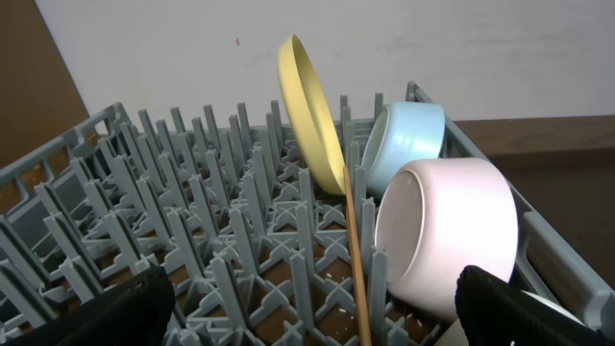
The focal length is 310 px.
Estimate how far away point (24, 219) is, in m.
0.346
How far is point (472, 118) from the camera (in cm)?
58.8
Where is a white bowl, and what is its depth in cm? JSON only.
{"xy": [447, 214], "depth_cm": 18.2}
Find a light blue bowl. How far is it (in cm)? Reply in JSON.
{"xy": [406, 135], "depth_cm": 28.5}
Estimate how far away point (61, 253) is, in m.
0.352
